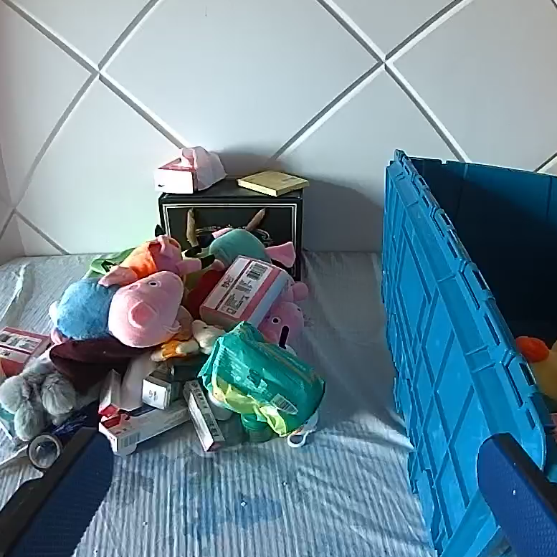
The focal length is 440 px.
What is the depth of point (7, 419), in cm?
55.5
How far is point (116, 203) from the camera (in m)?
1.008
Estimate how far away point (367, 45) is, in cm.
73.8
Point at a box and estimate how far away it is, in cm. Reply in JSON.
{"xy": [222, 205], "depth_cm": 82.4}
